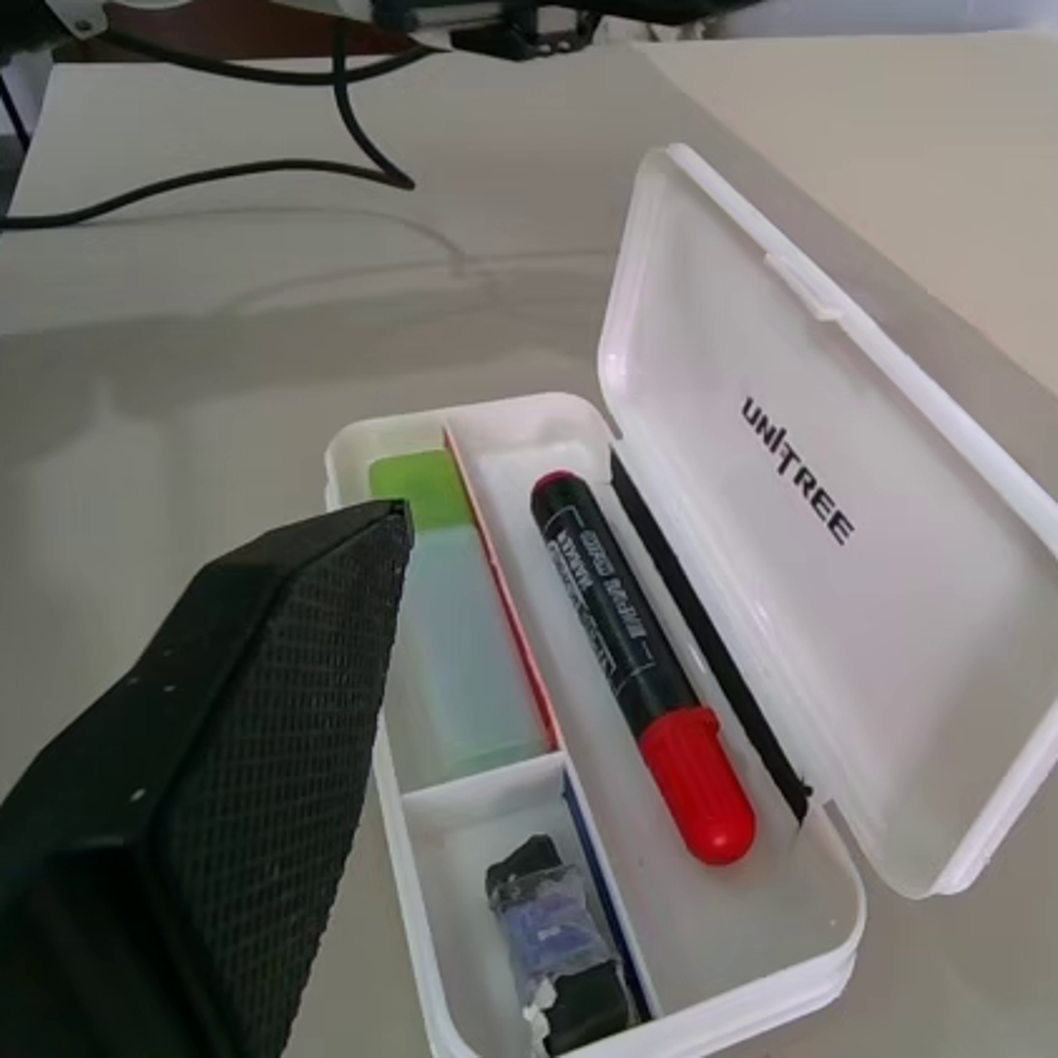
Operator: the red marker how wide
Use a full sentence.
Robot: The physical width of the red marker comes out to 17 mm.
